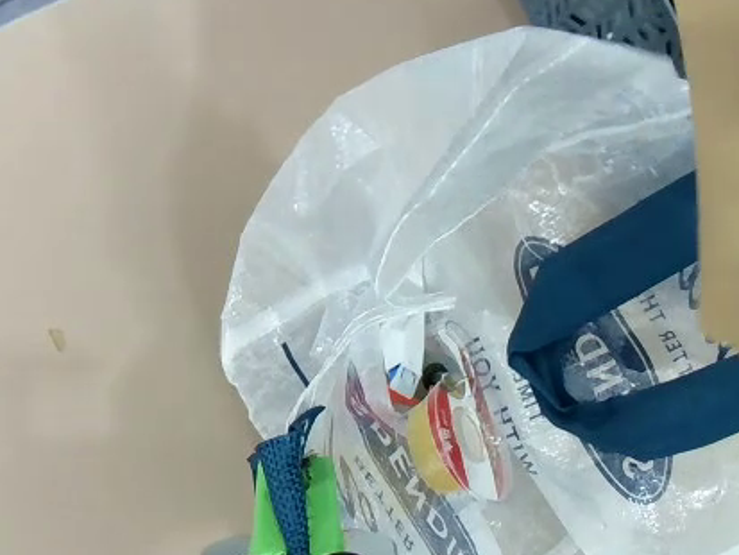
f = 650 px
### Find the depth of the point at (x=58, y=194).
About 325 millimeters

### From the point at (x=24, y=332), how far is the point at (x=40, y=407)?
About 41 millimeters

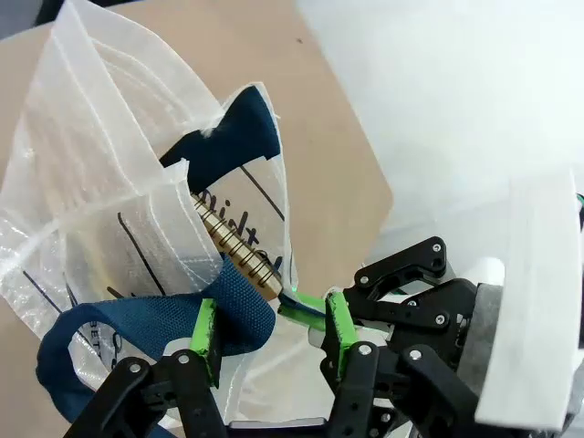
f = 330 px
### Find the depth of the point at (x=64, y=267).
About 259 millimeters

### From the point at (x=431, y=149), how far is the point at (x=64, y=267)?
About 1285 millimeters

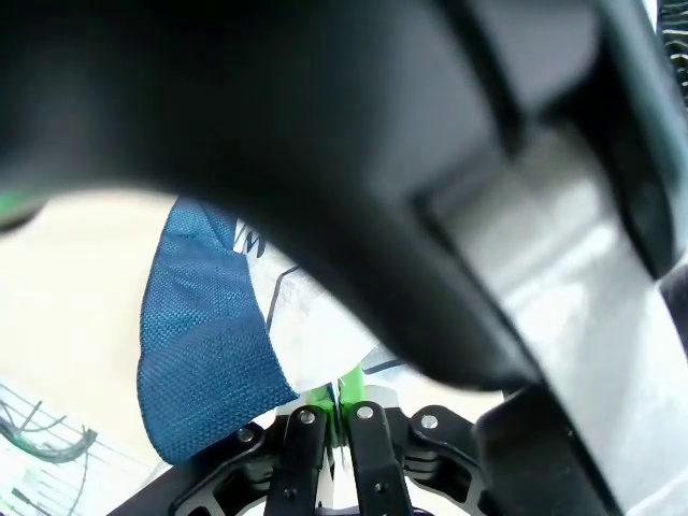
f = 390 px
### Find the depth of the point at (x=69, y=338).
About 293 millimeters

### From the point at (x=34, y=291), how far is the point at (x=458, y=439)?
About 368 millimeters

